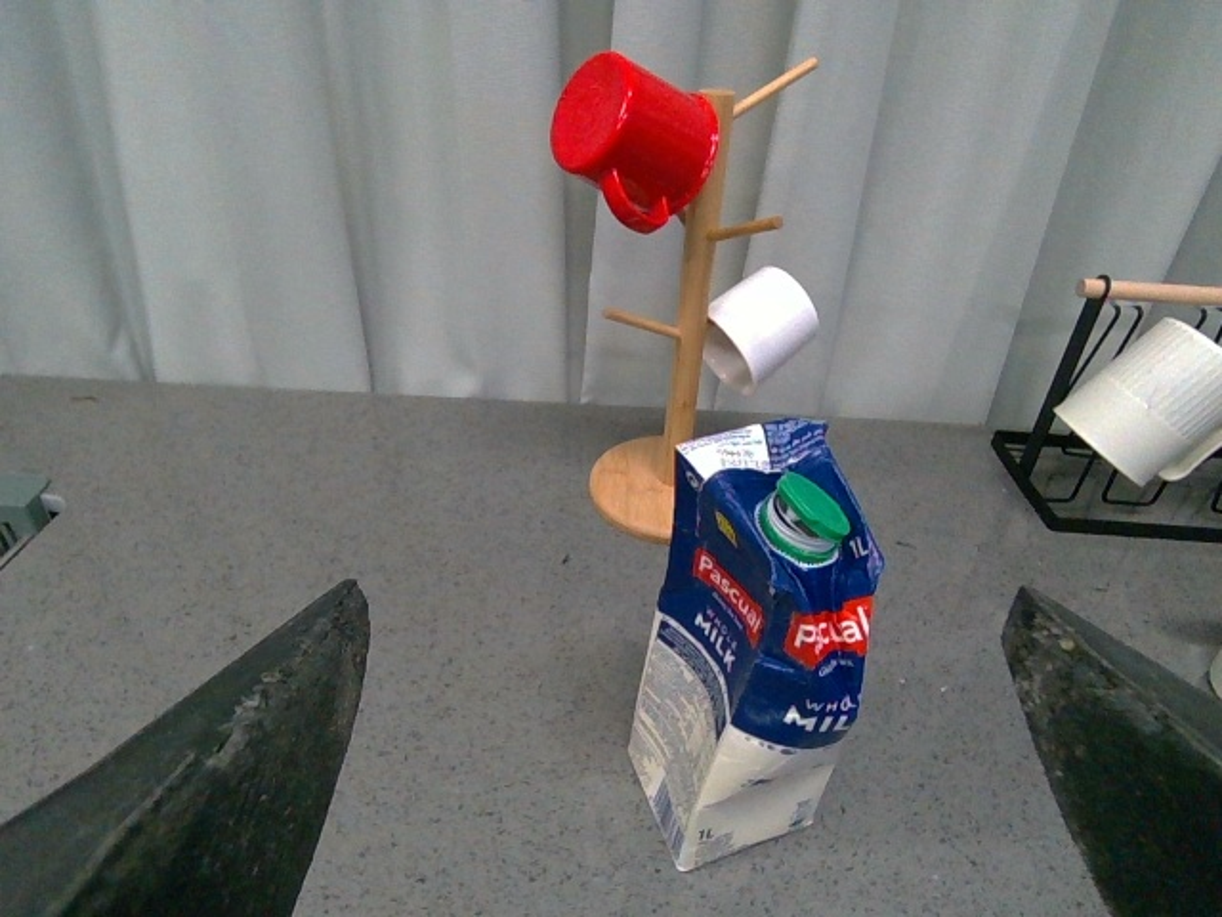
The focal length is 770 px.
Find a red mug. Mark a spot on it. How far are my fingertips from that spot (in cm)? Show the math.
Where the fingertips would meet: at (686, 609), depth ≈ 10.2 cm
Red mug: at (638, 134), depth ≈ 39.5 cm
Forward = object depth - fingertip depth = 39.5 - 10.2 = 29.3 cm
Right of the fingertips ≈ 0.5 cm
Down from the fingertips ≈ -19.3 cm
Total distance = √(forward² + right² + down²) = √(29.3² + 0.5² + (-19.3)²) = 35.1 cm
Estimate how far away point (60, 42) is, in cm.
56.5
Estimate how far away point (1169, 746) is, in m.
0.073
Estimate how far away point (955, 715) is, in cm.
43.3
